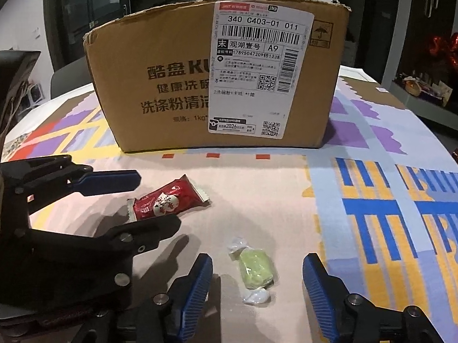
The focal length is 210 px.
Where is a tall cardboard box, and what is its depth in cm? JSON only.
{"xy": [160, 97], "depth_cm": 16.5}
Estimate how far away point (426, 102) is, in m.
1.517
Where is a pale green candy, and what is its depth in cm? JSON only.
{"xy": [255, 264], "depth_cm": 13.1}
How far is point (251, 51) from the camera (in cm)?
13.9
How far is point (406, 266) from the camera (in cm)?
13.6
